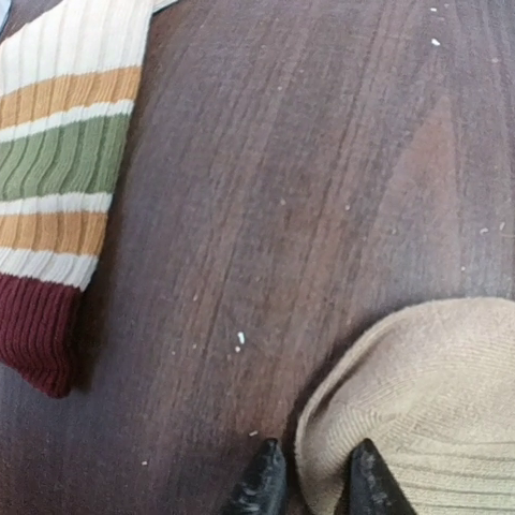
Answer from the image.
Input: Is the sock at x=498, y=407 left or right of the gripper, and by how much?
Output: right: 5.3 cm
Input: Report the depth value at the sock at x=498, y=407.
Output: 9.1 cm
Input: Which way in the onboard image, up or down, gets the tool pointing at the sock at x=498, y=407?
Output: up
